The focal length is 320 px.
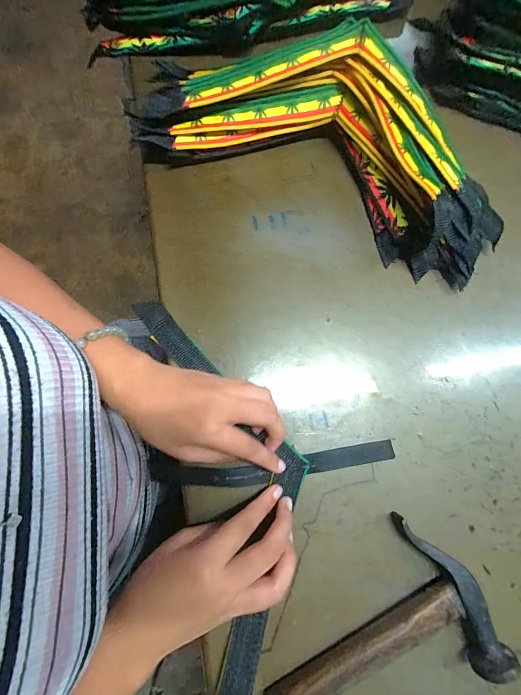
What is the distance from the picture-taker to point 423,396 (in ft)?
0.971

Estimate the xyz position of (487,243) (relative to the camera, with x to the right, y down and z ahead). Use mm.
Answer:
(219, -101, 307)

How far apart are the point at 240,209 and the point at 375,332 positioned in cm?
18.7

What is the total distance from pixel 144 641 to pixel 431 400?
291 mm

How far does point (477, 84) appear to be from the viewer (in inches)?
13.30

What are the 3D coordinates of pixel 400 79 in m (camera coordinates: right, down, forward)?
(0.131, -0.252, 0.298)

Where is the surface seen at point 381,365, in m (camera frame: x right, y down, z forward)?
(0.117, 0.018, 0.307)

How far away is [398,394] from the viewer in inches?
11.74

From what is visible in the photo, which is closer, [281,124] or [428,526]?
[428,526]

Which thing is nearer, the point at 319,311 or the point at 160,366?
the point at 160,366

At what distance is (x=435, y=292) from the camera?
1.040ft

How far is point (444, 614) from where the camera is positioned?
243mm

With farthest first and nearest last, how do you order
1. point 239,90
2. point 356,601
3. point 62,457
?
point 239,90
point 356,601
point 62,457

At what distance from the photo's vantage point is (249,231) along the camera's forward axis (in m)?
0.328

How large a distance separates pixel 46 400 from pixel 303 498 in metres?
0.212

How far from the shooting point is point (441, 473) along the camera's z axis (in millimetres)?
283

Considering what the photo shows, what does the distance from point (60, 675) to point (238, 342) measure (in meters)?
0.236

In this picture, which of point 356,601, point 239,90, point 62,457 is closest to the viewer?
point 62,457

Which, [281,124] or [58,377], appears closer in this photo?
[58,377]

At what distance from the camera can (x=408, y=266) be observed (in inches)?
12.40

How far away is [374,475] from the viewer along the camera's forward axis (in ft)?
0.922

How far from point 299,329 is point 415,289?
0.124m

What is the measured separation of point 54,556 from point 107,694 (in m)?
0.133
